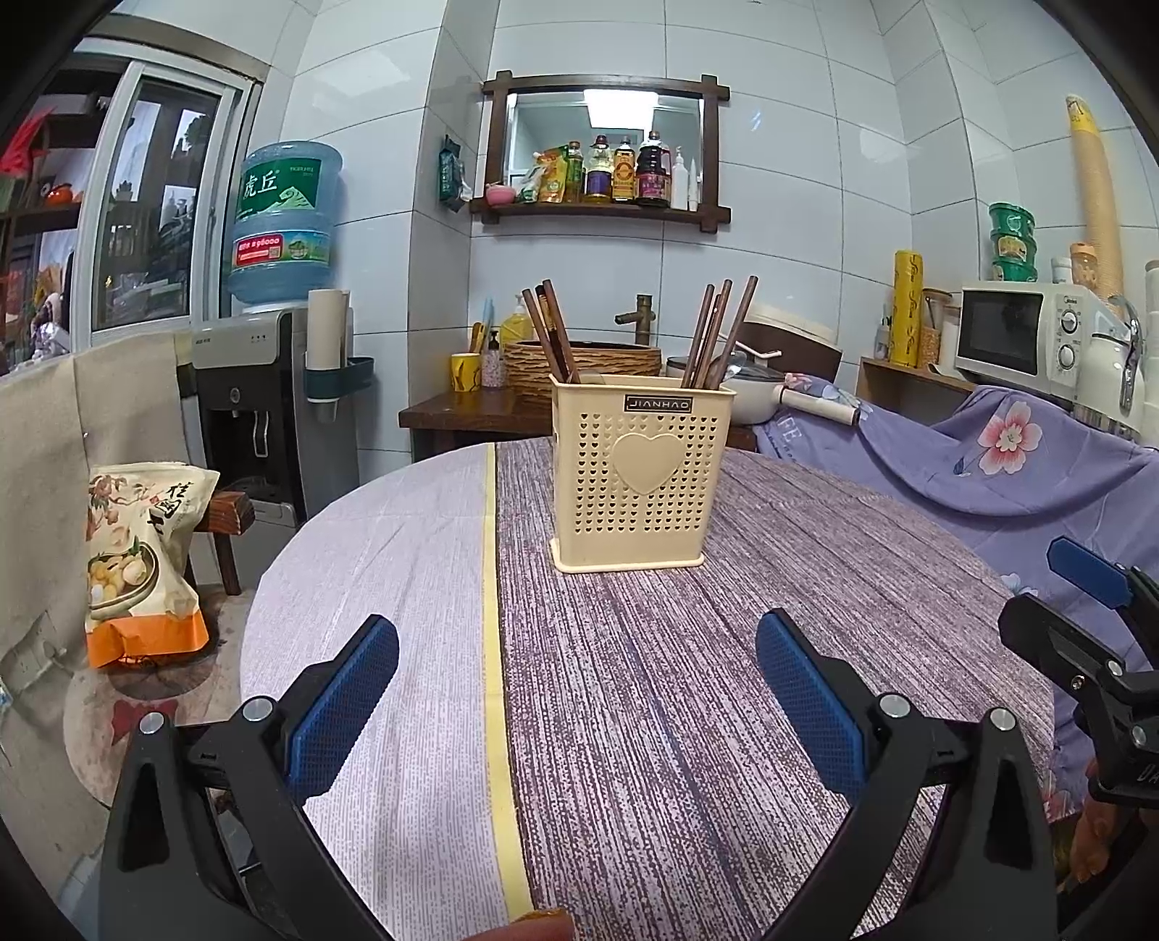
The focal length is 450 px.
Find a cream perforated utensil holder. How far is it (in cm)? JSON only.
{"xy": [637, 442], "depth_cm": 32.7}
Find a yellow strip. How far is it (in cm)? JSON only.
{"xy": [508, 847], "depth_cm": 14.1}
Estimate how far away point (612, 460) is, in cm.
33.0
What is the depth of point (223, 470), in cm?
81.7
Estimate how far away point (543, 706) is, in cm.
22.7
